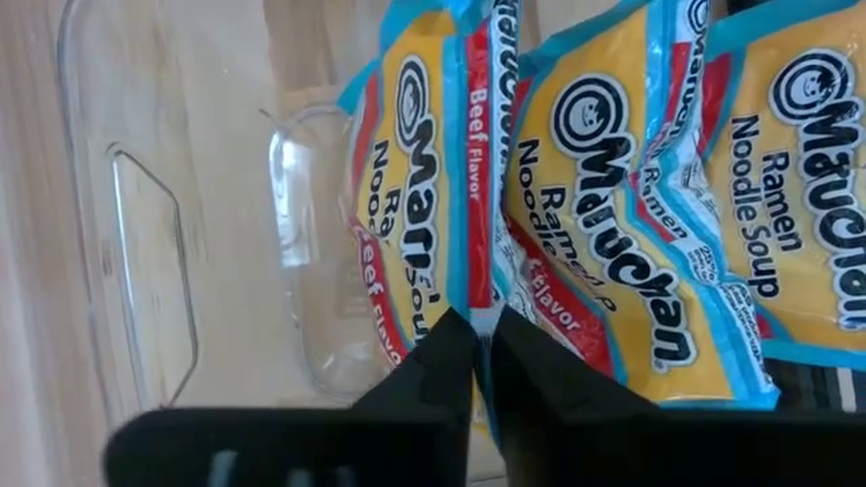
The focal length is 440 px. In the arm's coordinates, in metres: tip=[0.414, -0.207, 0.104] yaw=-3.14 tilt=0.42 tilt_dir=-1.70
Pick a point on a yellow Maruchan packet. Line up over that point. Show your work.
Yellow Maruchan packet: pixel (786, 72)
Where the gripper would land: (447, 296)
Error right in the image ≈ 0.112 m
Error up in the image ≈ 0.082 m
Image right, in the arm's axes = (cos(yaw), sin(yaw)) = (cos(-3.14), sin(-3.14)) = (-1.000, -0.002)
Image up, in the arm's axes = (-sin(yaw), cos(yaw)) = (0.002, -1.000)
Move = error right × image right + error up × image up = 0.112 × (-1.000, -0.002) + 0.082 × (0.002, -1.000) = (-0.112, -0.082) m
Goal = tip + move = (0.414, -0.207) + (-0.112, -0.082) = (0.302, -0.289) m
Distance to move = √((-0.112)² + (-0.082)²) = 0.139 m
Lined up before the move (within 0.02 m)? 0.139 ≥ 0.02, so no
